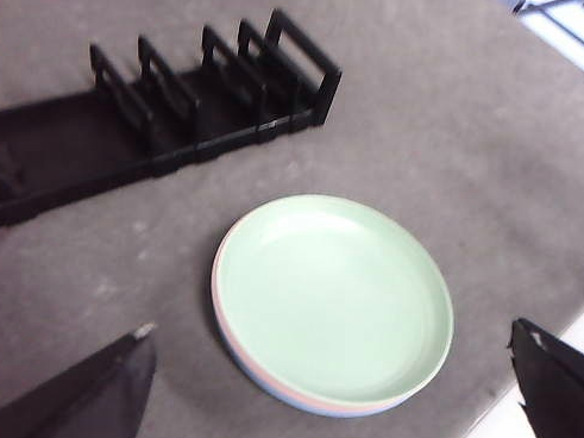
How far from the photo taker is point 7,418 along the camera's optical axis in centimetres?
8.8

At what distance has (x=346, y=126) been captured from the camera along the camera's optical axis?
25.33 inches

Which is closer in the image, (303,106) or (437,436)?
(437,436)

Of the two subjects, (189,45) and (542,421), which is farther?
(189,45)

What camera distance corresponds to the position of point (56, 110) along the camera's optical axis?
20.96 inches

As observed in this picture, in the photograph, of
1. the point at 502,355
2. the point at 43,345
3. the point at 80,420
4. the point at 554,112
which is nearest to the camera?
the point at 80,420

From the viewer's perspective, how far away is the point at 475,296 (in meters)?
0.529

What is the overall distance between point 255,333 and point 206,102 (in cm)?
28.0

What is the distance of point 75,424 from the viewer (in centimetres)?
9.5

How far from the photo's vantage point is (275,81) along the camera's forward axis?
61.0 centimetres

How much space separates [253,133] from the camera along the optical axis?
57.3 centimetres

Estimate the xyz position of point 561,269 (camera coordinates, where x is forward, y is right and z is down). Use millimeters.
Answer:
(581, 299, 56)

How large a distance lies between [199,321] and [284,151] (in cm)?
22.5

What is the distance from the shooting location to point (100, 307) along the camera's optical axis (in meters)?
0.433

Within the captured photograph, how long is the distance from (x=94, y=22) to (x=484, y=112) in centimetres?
51.3

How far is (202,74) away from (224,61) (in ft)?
0.098

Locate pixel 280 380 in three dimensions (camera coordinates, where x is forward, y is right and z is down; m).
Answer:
(0.399, -0.008, 0.118)
